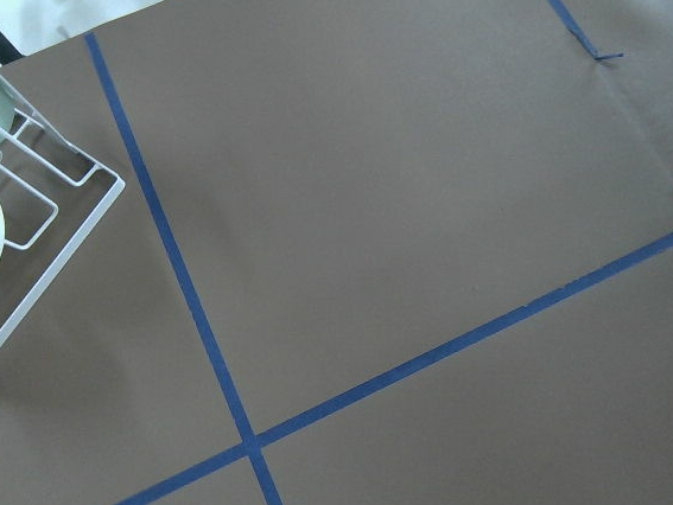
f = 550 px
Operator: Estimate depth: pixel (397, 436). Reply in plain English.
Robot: Looking through the camera, pixel (397, 436) is about 15.9in away.
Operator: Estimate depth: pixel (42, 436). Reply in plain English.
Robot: Pixel (42, 436) is at a depth of 16.0in.
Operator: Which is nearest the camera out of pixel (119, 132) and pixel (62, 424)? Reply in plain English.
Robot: Pixel (119, 132) and pixel (62, 424) differ in depth, and the closer of them is pixel (62, 424).
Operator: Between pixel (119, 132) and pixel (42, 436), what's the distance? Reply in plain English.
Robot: From pixel (119, 132) to pixel (42, 436) it is 10.0in.
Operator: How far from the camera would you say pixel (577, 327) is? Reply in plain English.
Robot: Pixel (577, 327) appears at a camera distance of 16.7in.
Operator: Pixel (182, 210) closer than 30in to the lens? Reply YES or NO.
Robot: YES
